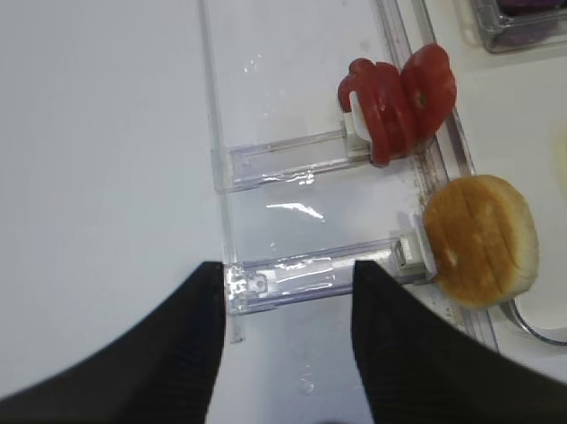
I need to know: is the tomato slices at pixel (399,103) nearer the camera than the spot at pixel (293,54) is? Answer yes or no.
Yes.
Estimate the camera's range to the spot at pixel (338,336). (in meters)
Roughly 0.332 meters.
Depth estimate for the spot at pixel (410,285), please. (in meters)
Roughly 0.335 meters.
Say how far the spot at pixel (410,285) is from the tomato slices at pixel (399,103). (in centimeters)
Roughly 13.6 centimeters.
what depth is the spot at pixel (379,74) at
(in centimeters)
Roughly 32.0 centimeters.
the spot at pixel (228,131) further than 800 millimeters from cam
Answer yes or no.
No.
